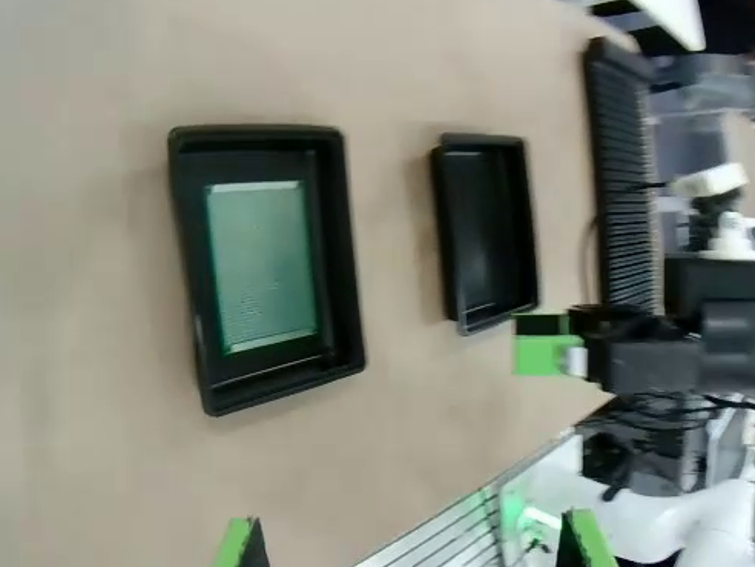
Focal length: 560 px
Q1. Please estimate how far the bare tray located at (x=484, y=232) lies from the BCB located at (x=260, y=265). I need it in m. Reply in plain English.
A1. The distance of the bare tray located at (x=484, y=232) from the BCB located at (x=260, y=265) is about 0.268 m.

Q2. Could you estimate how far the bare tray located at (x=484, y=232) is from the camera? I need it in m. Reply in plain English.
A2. The bare tray located at (x=484, y=232) lies at roughly 0.575 m from the camera.

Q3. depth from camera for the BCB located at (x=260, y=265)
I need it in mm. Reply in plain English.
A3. The estimated depth of the BCB located at (x=260, y=265) from the camera is 400 mm.

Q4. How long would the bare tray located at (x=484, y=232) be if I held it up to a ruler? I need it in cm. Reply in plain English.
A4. The physical length of the bare tray located at (x=484, y=232) comes to roughly 19.7 cm.

